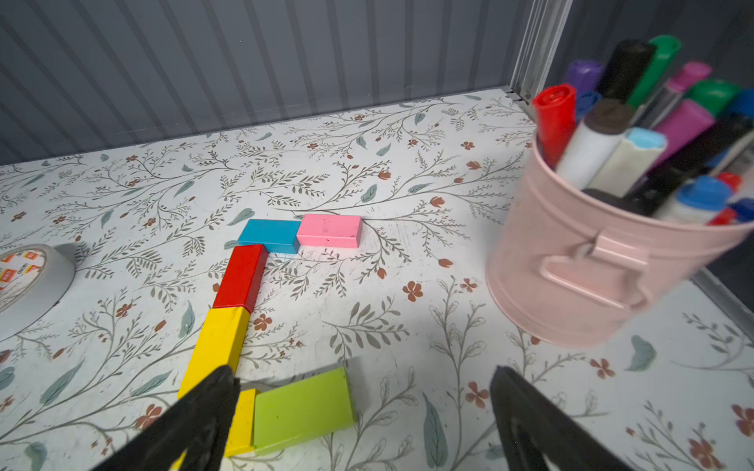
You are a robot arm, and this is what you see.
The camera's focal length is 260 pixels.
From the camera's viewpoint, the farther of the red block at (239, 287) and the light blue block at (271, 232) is the light blue block.
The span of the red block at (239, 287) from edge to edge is 3.3 cm.
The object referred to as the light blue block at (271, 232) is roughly 5.8 cm long.
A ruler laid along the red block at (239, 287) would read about 5.8 cm.
